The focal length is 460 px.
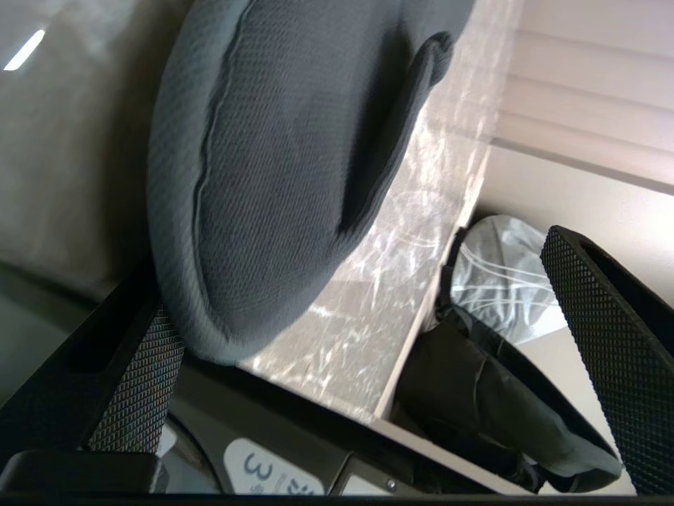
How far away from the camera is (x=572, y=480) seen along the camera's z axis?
65.6 centimetres

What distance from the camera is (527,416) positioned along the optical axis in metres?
0.62

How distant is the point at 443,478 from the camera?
55.6 cm

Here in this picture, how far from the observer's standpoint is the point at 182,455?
0.62 meters
